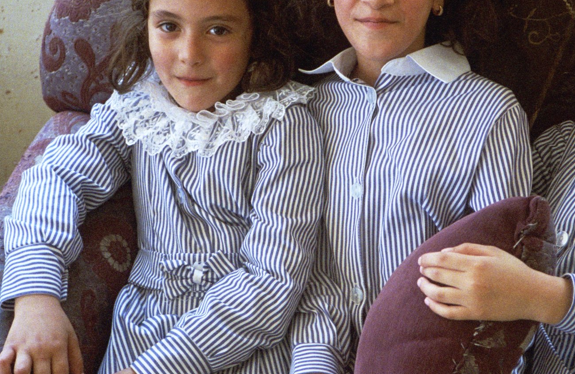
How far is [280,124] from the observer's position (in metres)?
1.24

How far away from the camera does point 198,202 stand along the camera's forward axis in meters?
1.27

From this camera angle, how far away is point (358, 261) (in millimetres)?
1196

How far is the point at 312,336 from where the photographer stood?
45.5 inches

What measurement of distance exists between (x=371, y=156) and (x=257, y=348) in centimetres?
34

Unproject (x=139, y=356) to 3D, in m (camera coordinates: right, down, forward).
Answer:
(-0.21, 0.24, 1.14)

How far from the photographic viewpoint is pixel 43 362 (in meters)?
1.06

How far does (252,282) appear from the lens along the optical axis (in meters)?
1.16

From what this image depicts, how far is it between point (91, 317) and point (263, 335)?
265mm

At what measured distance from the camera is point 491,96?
1173 mm

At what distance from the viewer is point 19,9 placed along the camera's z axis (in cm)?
178

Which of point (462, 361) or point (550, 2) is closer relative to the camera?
point (462, 361)

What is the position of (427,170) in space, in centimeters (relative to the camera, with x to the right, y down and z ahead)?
(21, -3, 116)

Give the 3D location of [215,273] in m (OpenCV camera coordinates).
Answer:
(-0.11, 0.14, 1.25)

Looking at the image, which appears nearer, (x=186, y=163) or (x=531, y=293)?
(x=531, y=293)

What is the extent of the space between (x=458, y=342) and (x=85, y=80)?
865 millimetres

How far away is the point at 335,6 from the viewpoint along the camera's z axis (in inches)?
48.4

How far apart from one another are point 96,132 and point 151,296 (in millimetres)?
292

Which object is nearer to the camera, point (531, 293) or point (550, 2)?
point (531, 293)

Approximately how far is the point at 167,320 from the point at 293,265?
21cm

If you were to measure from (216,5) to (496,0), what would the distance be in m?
0.47
